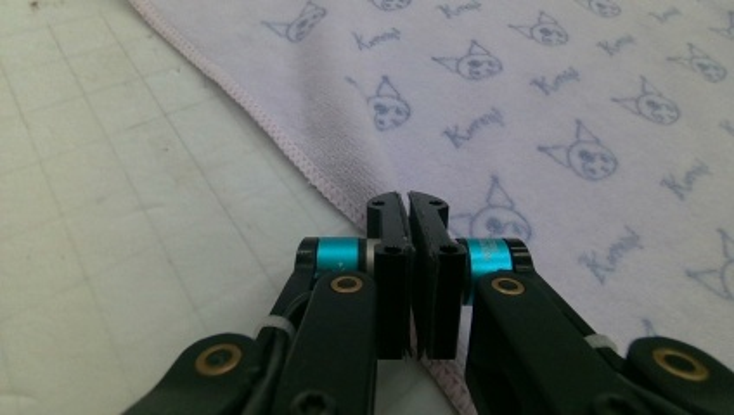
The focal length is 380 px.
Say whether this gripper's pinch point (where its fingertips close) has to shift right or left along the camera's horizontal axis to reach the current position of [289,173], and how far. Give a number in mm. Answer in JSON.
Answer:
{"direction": "left", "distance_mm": 36}

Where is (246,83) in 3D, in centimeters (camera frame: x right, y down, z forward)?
(-4.8, -4.9, 14.9)

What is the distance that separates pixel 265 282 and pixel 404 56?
0.120 metres

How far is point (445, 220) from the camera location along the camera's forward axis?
0.310 ft

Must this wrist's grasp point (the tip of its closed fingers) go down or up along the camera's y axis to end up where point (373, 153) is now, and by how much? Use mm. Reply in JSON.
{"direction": "up", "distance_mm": 27}

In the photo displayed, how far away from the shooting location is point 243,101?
0.143 meters

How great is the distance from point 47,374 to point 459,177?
5.06 inches

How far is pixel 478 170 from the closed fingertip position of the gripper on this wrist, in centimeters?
4.5

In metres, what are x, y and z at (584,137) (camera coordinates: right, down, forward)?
(0.090, -0.029, 0.155)

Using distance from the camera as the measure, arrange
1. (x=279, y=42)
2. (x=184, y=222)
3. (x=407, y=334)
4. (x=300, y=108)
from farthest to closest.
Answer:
(x=279, y=42)
(x=300, y=108)
(x=184, y=222)
(x=407, y=334)

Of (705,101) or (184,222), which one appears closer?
(184,222)

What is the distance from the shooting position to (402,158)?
137mm

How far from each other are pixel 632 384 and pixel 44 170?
0.157 m

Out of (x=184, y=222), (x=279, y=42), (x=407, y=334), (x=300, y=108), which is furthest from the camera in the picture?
(x=279, y=42)

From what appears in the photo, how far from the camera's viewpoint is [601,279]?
119 mm

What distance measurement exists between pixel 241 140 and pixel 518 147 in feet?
0.343

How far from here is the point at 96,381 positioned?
0.088 m

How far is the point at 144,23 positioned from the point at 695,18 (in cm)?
30.0

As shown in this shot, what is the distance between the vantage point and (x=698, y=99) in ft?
0.587

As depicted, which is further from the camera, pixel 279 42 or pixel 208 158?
pixel 279 42

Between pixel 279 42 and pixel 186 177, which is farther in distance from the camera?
pixel 279 42

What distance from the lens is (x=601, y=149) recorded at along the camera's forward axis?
5.99 inches

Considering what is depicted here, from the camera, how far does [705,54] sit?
0.202 metres

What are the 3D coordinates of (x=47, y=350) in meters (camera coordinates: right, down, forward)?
(-0.077, 0.035, 0.090)

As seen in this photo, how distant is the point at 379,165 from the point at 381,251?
0.061 m

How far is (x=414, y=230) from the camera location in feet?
0.302

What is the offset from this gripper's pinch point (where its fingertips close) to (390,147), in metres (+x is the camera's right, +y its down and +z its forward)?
(-0.001, -0.029, 0.025)
